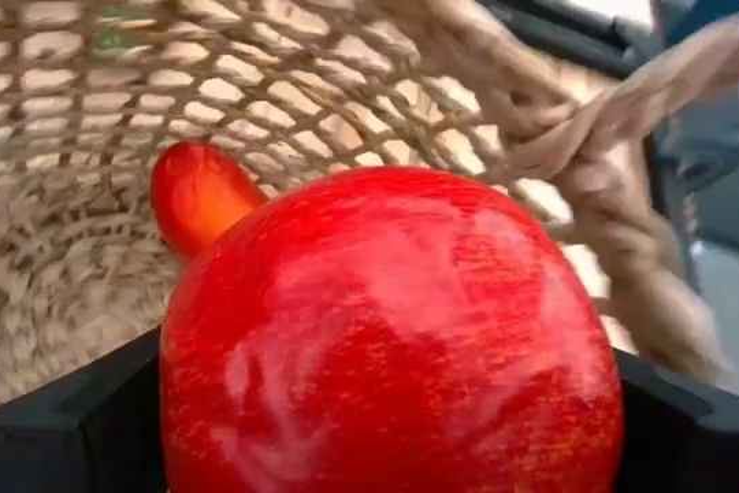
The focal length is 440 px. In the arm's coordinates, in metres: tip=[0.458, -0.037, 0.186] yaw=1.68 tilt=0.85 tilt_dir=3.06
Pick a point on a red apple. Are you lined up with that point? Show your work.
Red apple: at (390, 329)
Where the gripper would land if lowered straight down: (360, 323)
Offset right in the image ≈ -0.011 m (measured parallel to the ground, though from here the point appears right of the landing spot)
Offset up in the image ≈ -0.015 m
Image right, in the arm's axes = (cos(yaw), sin(yaw)) = (cos(1.68), sin(1.68)) = (-0.109, 0.994)
Image up, in the arm's axes = (-sin(yaw), cos(yaw)) = (-0.994, -0.109)
Move = offset right × image right + offset up × image up = -0.011 × (-0.109, 0.994) + (-0.015) × (-0.994, -0.109) = (0.016, -0.009) m
Target = tip + move = (0.458, -0.037) + (0.016, -0.009) = (0.474, -0.046) m
Length of the move = √(0.016² + (-0.009)²) = 0.018 m
Lined up (within 0.02 m)? 0.018 < 0.02, so yes
